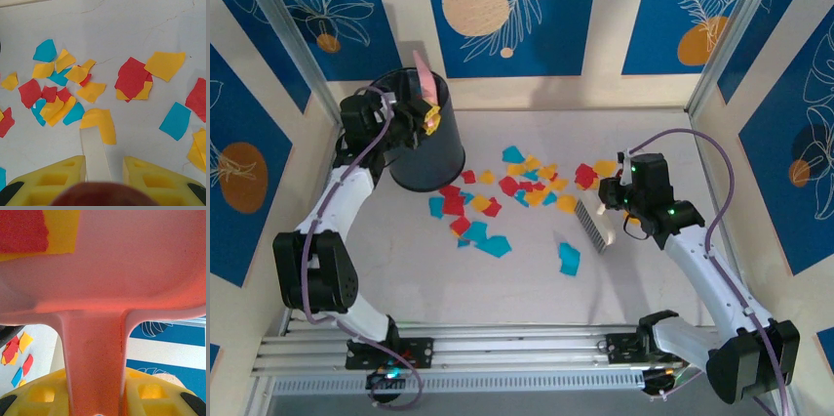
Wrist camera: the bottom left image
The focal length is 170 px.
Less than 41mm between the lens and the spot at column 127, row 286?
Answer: Nope
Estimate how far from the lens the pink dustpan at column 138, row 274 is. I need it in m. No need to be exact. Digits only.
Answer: 0.10
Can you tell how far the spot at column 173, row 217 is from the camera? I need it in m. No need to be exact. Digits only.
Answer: 0.09
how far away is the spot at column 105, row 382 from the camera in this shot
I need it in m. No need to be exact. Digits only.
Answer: 0.07
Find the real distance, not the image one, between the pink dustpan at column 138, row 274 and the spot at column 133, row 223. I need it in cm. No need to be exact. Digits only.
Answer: 3
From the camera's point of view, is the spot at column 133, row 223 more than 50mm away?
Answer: Yep
